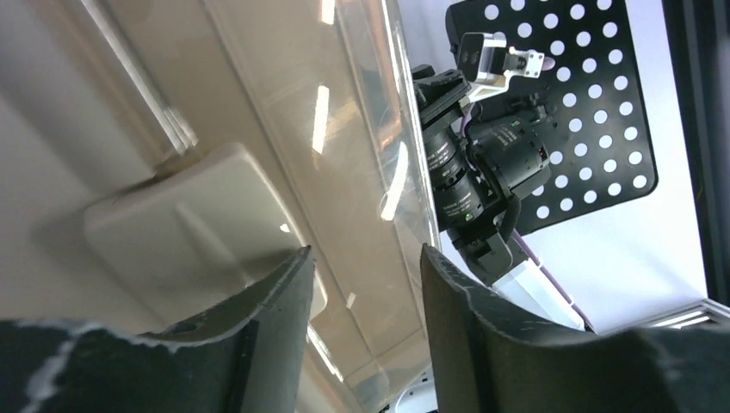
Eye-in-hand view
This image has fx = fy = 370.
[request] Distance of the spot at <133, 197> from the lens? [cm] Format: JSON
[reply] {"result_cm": 9.9}
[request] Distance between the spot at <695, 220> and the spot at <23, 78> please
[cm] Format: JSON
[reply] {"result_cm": 110.9}
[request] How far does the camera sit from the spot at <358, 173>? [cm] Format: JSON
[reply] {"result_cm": 16.0}
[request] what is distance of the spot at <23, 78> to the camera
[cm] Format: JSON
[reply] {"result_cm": 8.2}
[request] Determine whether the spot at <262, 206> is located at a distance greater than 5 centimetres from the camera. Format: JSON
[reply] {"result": true}
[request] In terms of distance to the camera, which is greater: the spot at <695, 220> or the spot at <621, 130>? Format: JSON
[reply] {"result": "spot at <695, 220>"}
